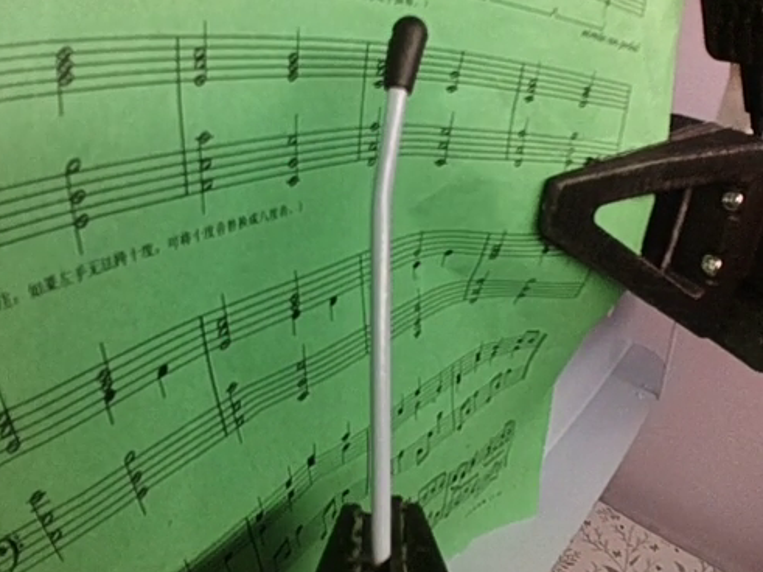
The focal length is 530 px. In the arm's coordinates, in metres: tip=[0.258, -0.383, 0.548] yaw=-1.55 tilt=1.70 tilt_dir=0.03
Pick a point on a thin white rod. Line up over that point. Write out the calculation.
Thin white rod: at (381, 325)
Where the gripper would land: (381, 524)
Error right in the picture ≈ -0.001 m
Error up in the picture ≈ 0.003 m
Picture right, in the arm's axes = (cos(yaw), sin(yaw)) = (cos(-1.55), sin(-1.55)) = (0.021, -1.000)
Picture up, in the arm's axes = (-sin(yaw), cos(yaw)) = (1.000, 0.021)
Move = error right × picture right + error up × picture up = -0.001 × (0.021, -1.000) + 0.003 × (1.000, 0.021) = (0.003, 0.001) m
Target = tip + move = (0.258, -0.383) + (0.003, 0.001) = (0.261, -0.382) m
Length of the move = √(0.003² + 0.001²) = 0.003 m
Lined up to begin with (within 0.02 m)? 0.003 < 0.02, so yes
